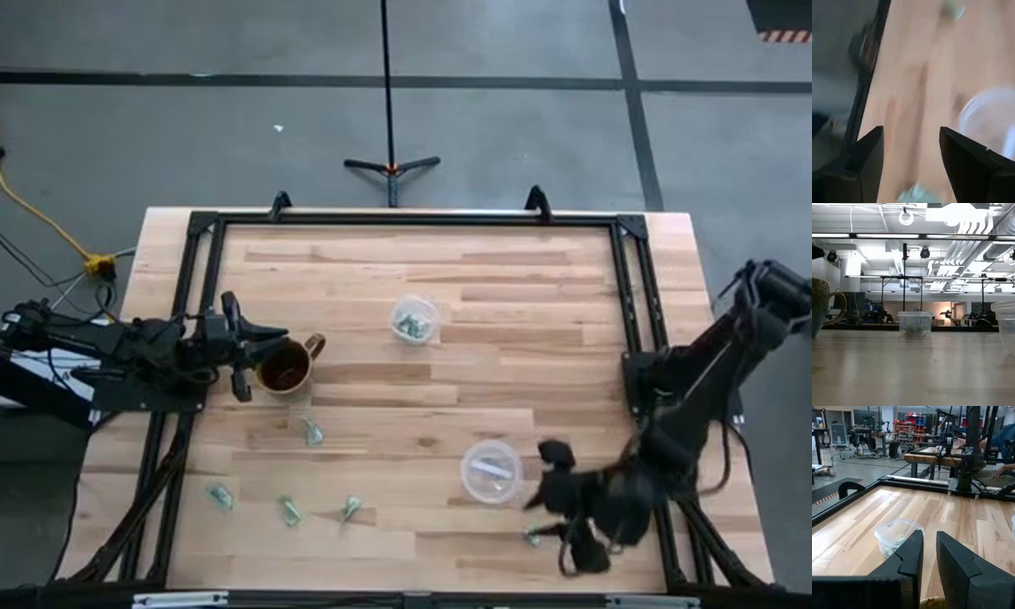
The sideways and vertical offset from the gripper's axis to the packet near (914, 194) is 1.2 centimetres right and 13.1 centimetres down.
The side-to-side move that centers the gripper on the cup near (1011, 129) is 13.7 centimetres right.
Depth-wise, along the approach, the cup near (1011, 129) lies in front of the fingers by 11.0 centimetres.
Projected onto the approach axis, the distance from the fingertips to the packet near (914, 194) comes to 7.6 centimetres.
